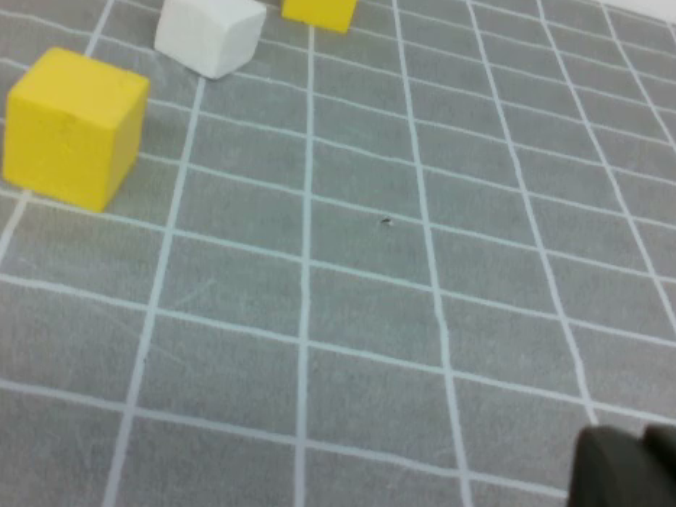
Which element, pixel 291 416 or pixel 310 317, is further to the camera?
pixel 310 317

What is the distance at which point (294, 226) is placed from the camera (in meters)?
0.32

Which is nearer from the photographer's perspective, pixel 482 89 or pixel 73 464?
pixel 73 464

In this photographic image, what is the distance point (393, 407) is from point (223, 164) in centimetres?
12.1

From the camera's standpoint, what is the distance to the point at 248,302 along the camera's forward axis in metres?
0.28

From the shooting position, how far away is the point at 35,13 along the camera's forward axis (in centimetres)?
37.5

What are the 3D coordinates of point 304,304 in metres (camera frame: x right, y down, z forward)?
(-0.011, 0.017, 0.288)

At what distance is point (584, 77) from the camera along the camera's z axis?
49.8cm

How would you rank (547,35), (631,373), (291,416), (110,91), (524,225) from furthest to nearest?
(547,35)
(524,225)
(631,373)
(110,91)
(291,416)

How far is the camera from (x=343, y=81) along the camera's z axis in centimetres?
41.2

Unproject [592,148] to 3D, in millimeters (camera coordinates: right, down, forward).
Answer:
(123, -51, 437)

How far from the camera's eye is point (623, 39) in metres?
0.56

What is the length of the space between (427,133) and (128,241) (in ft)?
0.54

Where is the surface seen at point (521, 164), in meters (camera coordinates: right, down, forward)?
(0.083, -0.040, 0.405)

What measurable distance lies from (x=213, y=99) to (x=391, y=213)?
0.298 ft

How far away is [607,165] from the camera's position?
0.43 m

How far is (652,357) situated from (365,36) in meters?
0.22

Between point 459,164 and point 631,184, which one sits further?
point 631,184

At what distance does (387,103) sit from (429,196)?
6.9 cm

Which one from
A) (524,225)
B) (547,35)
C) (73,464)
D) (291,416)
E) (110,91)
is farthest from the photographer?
(547,35)

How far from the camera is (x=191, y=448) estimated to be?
0.763 ft

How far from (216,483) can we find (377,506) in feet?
0.14

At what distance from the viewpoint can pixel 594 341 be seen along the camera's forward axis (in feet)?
1.06
